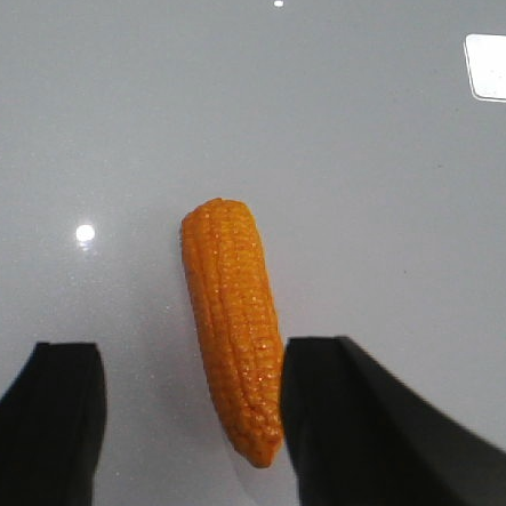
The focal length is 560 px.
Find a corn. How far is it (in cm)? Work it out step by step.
Location: (242, 350)
Edge pixels: (212, 199), (265, 466)
Apparent size = sqrt((265 - 212)^2 + (466 - 199)^2) = 272 px
True size: about 13.6 cm
Distance from the camera = focal length * true size / apparent size = 560 * 13.6 / 272 = 28.0 cm
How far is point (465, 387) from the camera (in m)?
0.295
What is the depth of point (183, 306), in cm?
32.2
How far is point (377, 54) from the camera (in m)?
0.424
